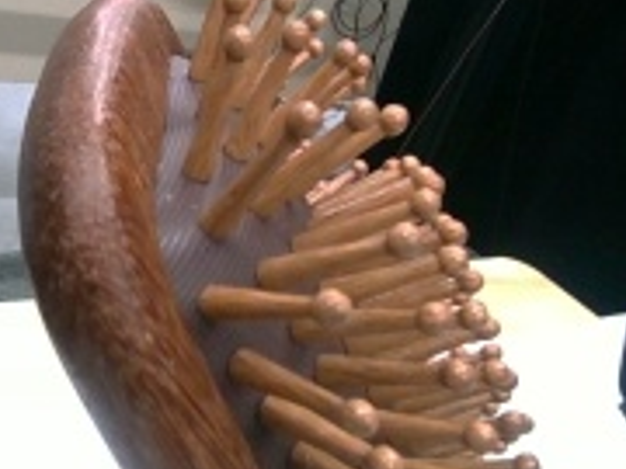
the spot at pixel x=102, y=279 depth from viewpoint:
0.06m
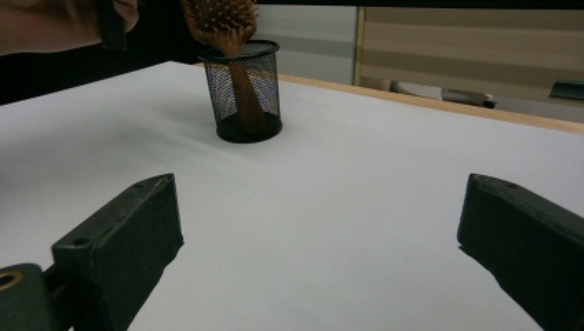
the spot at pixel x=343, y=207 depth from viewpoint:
0.25m
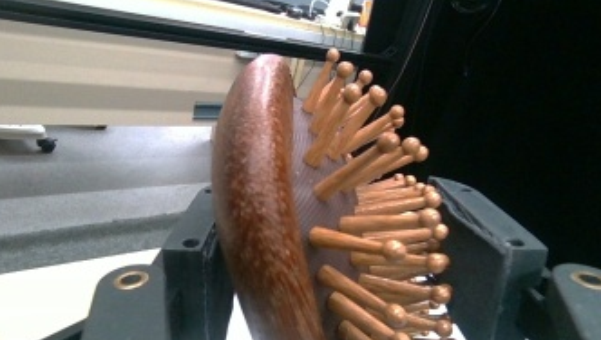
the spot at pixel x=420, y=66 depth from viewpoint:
1.32m
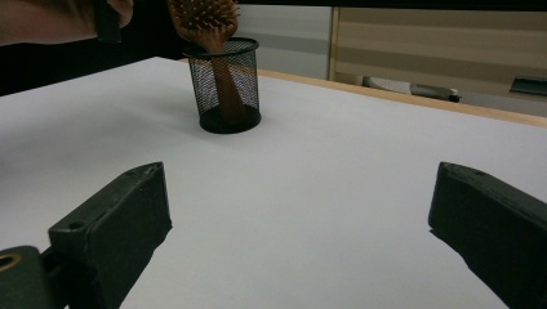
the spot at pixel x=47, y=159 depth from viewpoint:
0.31m
